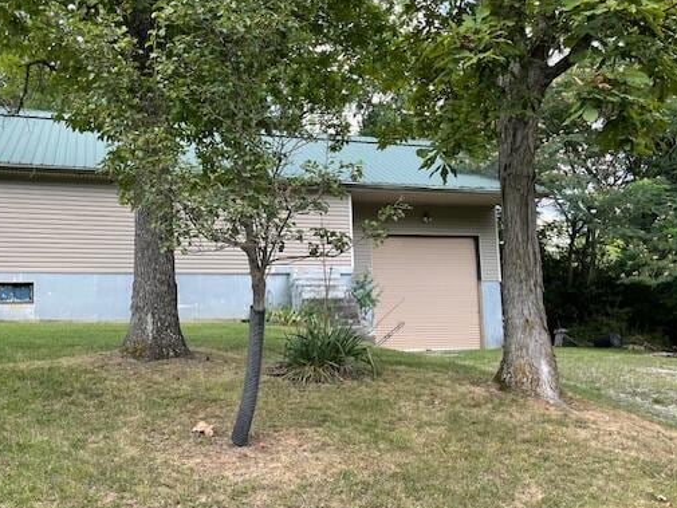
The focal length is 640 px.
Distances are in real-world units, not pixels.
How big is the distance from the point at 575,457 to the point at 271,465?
80.4 inches

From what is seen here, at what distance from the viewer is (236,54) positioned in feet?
11.8

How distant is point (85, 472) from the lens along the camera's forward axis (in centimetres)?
348

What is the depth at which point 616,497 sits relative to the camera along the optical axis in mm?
3786

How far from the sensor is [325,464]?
3901 mm

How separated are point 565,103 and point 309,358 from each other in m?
12.3

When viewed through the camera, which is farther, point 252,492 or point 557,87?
point 557,87

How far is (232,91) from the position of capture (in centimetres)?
363

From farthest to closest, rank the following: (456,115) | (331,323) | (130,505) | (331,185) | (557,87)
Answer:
(557,87), (331,323), (456,115), (331,185), (130,505)

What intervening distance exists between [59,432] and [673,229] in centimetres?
1370

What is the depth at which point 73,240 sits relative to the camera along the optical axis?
40.4 ft

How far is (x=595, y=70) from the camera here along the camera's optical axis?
4.20 m

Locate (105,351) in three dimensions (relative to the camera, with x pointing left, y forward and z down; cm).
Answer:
(253, 677, 106)

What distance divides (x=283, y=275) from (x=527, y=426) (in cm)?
925

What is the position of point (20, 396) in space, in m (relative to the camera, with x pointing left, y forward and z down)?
(2.45, 4.77, 1.09)

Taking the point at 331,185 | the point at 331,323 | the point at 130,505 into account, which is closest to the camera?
the point at 130,505

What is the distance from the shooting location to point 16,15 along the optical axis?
22.2ft

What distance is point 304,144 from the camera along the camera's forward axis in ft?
12.9

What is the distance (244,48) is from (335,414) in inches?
106

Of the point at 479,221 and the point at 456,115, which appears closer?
the point at 456,115

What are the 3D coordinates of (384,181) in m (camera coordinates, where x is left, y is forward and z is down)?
(-0.98, 13.98, -1.58)

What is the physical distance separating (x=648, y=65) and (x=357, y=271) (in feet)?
33.8

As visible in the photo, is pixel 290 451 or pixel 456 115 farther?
pixel 456 115
